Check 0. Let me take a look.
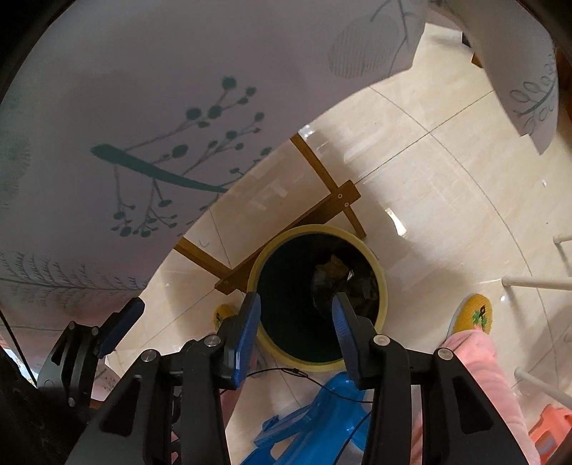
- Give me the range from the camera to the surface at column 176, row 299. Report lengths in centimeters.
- Maybe 91.5cm.
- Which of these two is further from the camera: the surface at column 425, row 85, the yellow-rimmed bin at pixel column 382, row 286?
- Looks like the surface at column 425, row 85.
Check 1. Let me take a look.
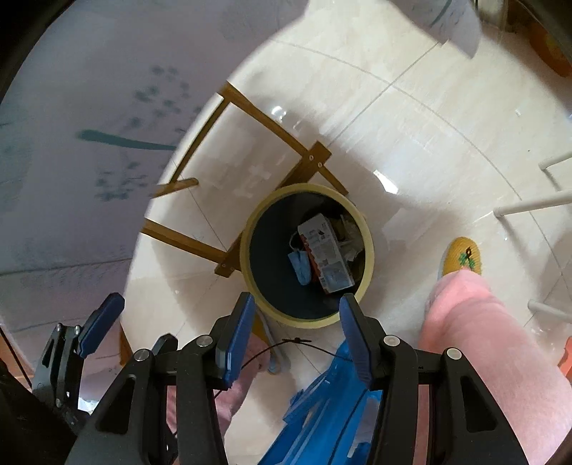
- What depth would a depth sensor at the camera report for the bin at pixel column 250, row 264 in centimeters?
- Its depth is about 46.8cm.
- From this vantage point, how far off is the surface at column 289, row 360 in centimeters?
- 73.6cm from the camera.
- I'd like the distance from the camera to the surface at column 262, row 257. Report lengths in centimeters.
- Depth: 51.3cm.
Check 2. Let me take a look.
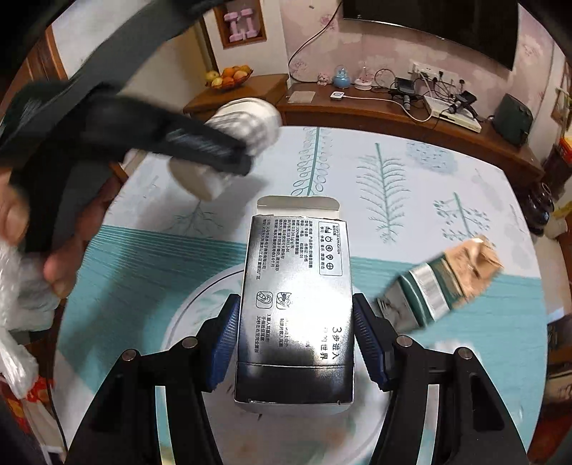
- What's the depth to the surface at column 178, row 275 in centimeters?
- It's about 20.3cm away.
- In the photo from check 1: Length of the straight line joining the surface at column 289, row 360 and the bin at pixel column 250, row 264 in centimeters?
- It's about 47.8cm.
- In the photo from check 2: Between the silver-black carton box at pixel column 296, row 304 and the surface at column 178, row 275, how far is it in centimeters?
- roughly 14.5cm
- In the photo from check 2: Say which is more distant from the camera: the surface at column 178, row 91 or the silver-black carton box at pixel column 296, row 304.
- The surface at column 178, row 91, by depth.
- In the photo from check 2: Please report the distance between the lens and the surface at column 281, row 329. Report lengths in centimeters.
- The depth is 11.5cm.
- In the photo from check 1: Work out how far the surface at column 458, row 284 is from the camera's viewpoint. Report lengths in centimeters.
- Around 35.2cm.
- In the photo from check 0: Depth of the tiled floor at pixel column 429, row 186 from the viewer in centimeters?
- Approximately 57.3cm.
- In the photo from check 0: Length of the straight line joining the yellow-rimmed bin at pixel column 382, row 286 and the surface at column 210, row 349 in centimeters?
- Roughly 34.6cm.
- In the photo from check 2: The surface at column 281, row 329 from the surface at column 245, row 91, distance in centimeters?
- That's roughly 114.0cm.
